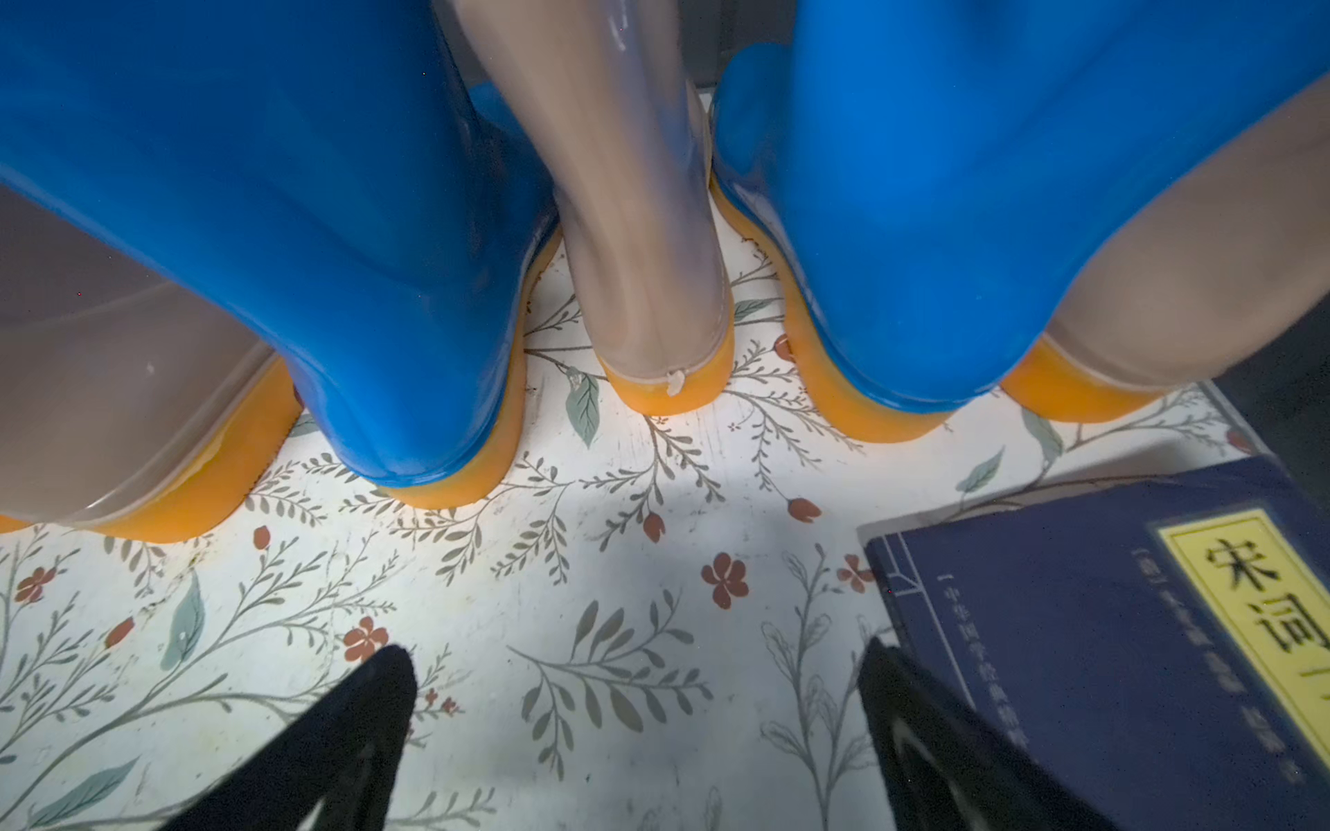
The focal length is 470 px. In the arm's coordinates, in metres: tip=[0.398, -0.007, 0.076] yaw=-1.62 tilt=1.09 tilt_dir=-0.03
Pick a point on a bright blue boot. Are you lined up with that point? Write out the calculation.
Bright blue boot: at (939, 148)
Spot straight below the gripper: (653, 707)
Error right in the image: about 0.077 m
Error up in the image: about 0.108 m
Image right, in the arm's axes = (cos(yaw), sin(yaw)) = (cos(-1.62), sin(-1.62)) = (-0.049, -0.999)
Image up, in the arm's axes = (-sin(yaw), cos(yaw)) = (0.999, -0.049)
Move = error right * image right + error up * image up = 0.077 * (-0.049, -0.999) + 0.108 * (0.999, -0.049) = (0.104, -0.082) m
Goal = tip + move = (0.398, -0.007) + (0.104, -0.082) = (0.502, -0.089) m
Length of the move = sqrt(0.104^2 + (-0.082)^2) = 0.132 m
Lined up (within 0.02 m)? 0.132 >= 0.02, so no
